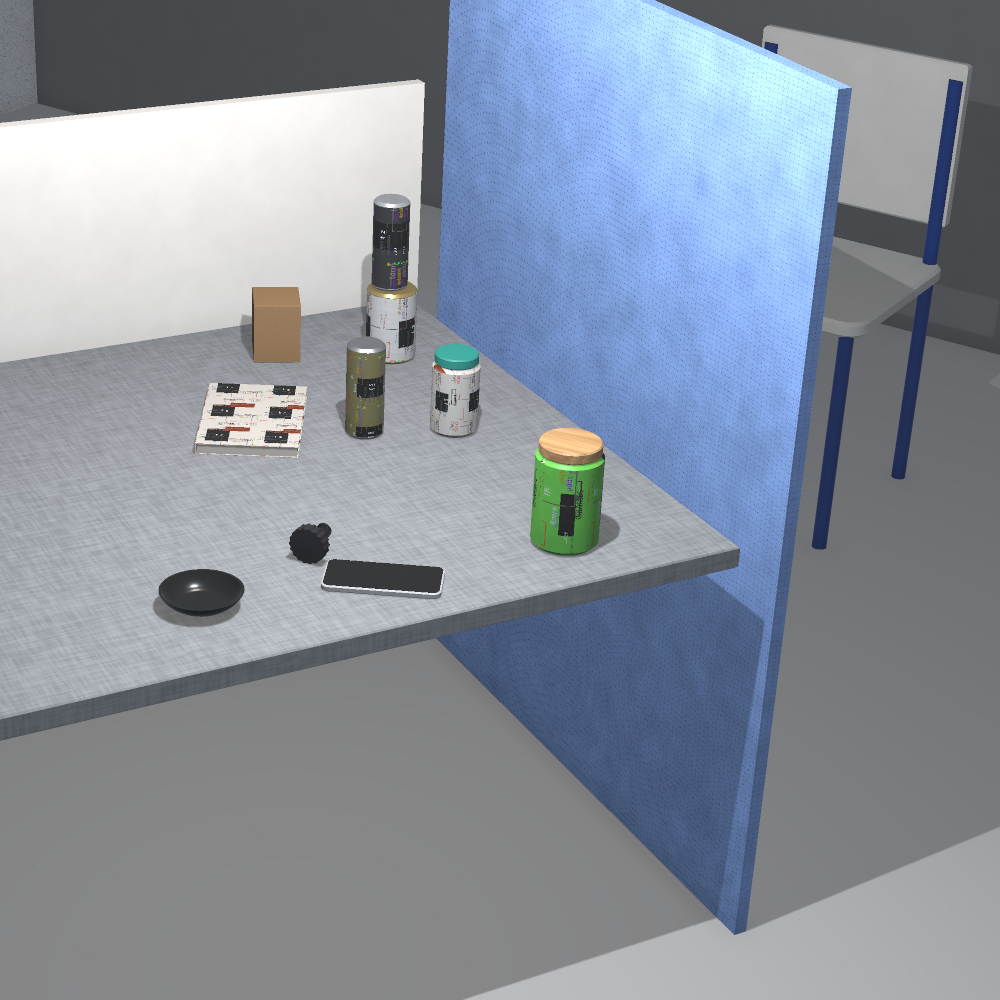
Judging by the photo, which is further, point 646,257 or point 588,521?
point 646,257

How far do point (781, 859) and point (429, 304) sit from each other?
7.292 ft

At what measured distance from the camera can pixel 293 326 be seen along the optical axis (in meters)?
3.206

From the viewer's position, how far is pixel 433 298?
17.007 ft

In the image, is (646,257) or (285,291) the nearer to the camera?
(646,257)

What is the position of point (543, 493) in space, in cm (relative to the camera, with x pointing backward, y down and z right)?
(-270.4, -0.8, 5.4)

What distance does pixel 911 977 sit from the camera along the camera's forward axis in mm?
3015

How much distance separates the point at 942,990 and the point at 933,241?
169.2 cm

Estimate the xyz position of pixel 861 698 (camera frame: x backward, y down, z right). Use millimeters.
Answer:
(-3665, 332, 604)

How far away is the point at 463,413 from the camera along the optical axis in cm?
300.6

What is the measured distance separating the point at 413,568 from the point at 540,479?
192mm

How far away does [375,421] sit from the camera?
9.830 ft

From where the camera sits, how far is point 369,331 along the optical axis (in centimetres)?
323.4

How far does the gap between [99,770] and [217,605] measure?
0.889 metres

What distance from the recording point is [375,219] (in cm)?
316.5

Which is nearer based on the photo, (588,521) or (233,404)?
(588,521)

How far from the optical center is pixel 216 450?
2.939 m
